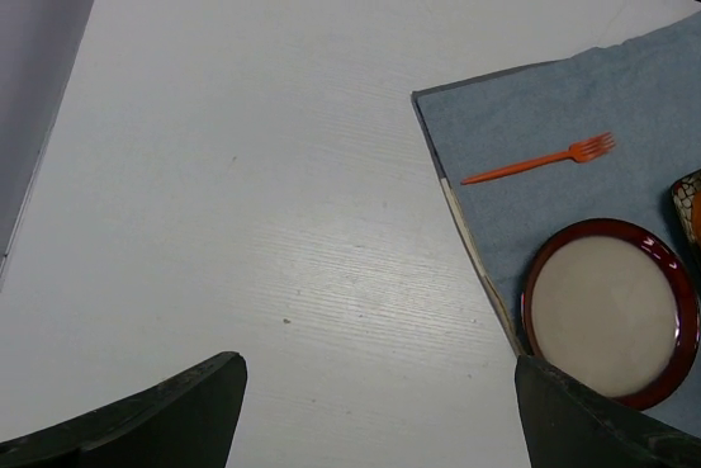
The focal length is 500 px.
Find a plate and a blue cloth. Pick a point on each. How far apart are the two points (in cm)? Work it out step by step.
Plate: at (610, 303), depth: about 52.8 cm
Blue cloth: at (675, 91), depth: about 58.3 cm
Difference in the image plane: about 27.1 cm
Depth difference = 58.3 - 52.8 = 5.5 cm
Distance = sqrt(difference in the image plane^2 + depth difference^2) = sqrt(27.1^2 + 5.5^2) = 27.7 cm
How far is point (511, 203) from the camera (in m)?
0.529
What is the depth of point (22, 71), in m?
0.471
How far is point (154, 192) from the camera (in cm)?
47.9
